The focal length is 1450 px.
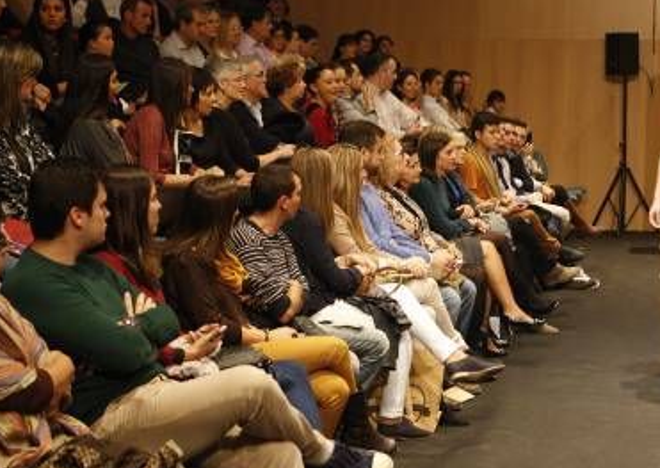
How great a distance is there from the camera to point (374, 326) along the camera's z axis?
502 centimetres

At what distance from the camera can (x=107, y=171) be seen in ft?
12.5

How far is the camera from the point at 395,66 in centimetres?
955

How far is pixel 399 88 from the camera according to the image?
33.1ft

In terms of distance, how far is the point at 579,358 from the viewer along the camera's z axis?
663 cm

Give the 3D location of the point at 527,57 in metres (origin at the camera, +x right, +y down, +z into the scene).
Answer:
(1.63, -1.45, 11.99)

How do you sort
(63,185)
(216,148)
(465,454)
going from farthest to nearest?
(216,148)
(465,454)
(63,185)

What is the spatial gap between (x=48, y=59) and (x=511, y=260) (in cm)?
252

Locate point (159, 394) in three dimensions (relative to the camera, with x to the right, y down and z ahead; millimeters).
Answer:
(-392, 368, 3338)

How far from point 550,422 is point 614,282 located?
12.0 ft

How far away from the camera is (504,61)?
1205cm

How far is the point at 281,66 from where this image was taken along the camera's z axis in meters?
7.42

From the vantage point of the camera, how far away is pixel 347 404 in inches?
192

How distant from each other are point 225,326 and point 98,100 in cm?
177

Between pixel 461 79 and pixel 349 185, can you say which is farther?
pixel 461 79

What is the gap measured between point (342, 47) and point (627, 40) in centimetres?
250

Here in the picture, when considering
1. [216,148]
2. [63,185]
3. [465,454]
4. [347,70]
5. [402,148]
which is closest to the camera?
[63,185]

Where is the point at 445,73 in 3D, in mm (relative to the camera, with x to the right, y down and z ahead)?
(945, -1309, 11871)

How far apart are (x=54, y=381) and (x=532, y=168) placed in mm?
7019

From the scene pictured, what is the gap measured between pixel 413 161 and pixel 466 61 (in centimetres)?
569

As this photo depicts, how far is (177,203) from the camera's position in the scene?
551cm

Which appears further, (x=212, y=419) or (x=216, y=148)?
(x=216, y=148)
